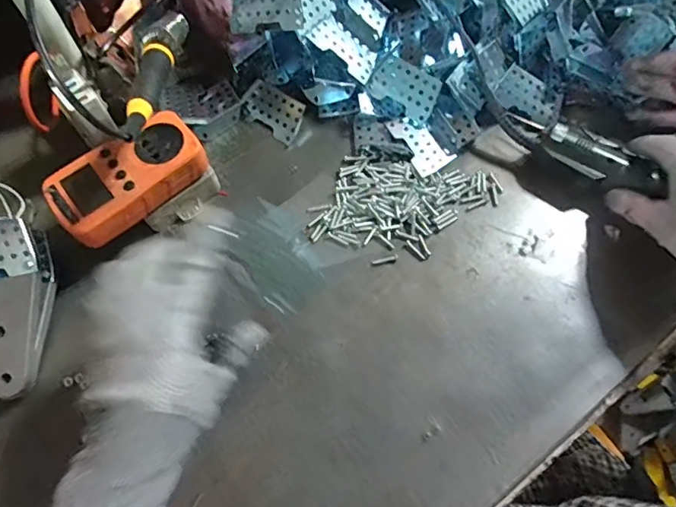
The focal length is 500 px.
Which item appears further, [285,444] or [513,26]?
[513,26]

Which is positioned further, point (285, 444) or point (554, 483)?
point (554, 483)

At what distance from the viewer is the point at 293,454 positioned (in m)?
0.393

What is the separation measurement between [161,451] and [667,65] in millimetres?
556

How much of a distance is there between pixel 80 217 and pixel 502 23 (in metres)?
0.461

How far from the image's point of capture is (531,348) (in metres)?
0.424

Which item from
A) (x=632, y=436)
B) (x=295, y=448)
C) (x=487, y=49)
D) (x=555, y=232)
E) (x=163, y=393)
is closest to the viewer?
(x=163, y=393)

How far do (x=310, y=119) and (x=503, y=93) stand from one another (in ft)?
0.657

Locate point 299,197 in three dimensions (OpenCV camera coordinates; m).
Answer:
(-0.038, -0.055, 0.489)

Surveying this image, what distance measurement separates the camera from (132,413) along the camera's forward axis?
0.888 feet

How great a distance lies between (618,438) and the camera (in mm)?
1161

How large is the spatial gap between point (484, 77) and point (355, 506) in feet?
1.350

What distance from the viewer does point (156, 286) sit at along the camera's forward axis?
29.7cm

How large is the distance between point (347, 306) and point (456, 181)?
168 mm

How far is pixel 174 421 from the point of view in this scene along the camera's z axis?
0.279 m

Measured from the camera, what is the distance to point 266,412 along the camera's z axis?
15.82 inches

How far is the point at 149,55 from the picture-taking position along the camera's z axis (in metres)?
0.411

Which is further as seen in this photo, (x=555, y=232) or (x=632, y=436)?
(x=632, y=436)

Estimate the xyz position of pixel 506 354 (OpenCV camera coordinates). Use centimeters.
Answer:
(14.1, 8.5, 42.3)

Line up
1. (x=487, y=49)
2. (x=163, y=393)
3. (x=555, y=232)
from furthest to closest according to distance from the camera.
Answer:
(x=487, y=49), (x=555, y=232), (x=163, y=393)

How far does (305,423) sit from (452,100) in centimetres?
33.5

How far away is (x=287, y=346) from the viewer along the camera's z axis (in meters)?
0.416

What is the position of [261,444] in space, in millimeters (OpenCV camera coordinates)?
(-60, 149, 395)
